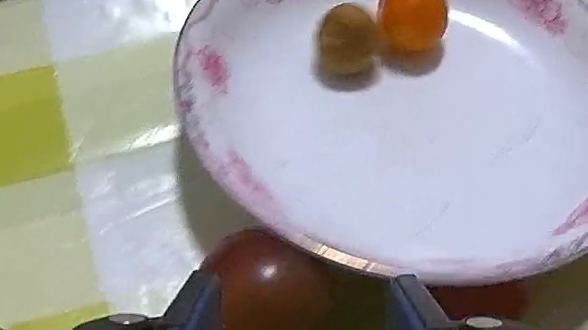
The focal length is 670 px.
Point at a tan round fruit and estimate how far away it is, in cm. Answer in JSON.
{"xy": [348, 38], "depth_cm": 26.4}
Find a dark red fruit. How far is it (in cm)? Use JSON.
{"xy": [274, 300], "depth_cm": 18.0}
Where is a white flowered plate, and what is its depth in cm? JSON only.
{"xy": [476, 193], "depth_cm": 23.7}
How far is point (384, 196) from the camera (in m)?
0.23
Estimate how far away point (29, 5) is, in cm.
28.7
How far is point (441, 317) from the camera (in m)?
0.12
